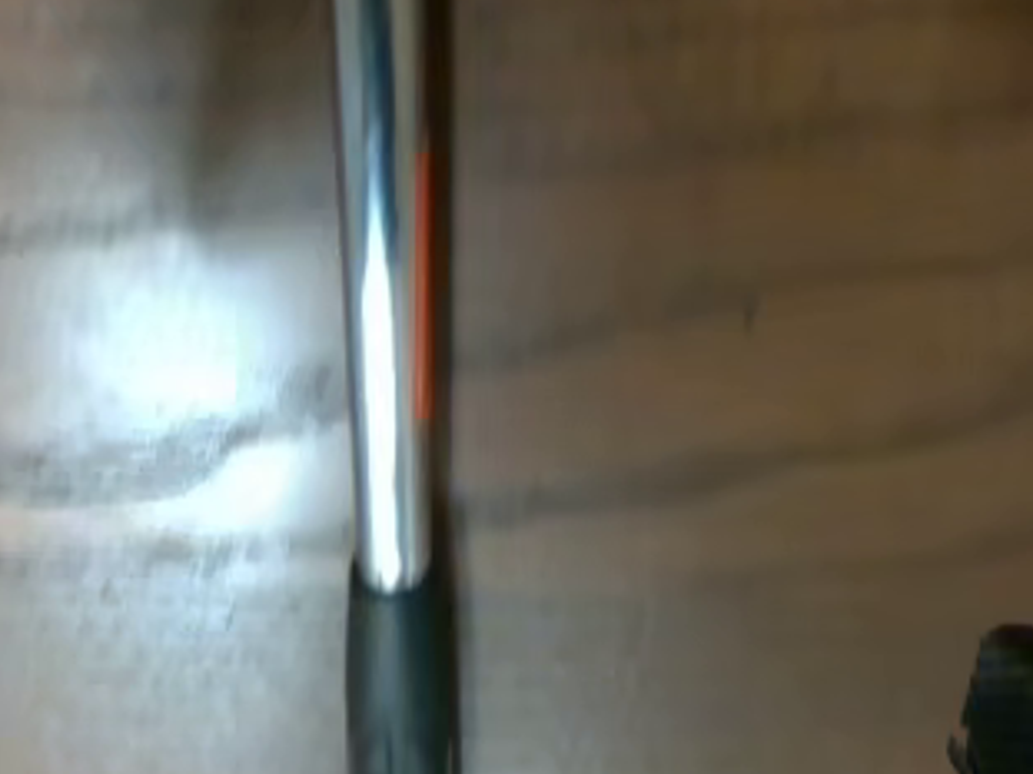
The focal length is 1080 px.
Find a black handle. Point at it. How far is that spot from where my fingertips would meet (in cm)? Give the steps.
Where the fingertips would meet: at (436, 716), depth: about 9.5 cm
Black handle: at (400, 639), depth: about 14.4 cm
Ahead = object depth - fingertip depth = 14.4 - 9.5 = 4.9 cm
Right of the fingertips: about -0.5 cm
Down from the fingertips: about 0.8 cm
Straight-line distance = sqrt(ahead^2 + right^2 + down^2) = sqrt(4.9^2 + (-0.5)^2 + 0.8^2) = 5.0 cm
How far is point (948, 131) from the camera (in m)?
0.116
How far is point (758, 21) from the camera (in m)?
0.112
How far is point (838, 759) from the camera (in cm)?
16.2
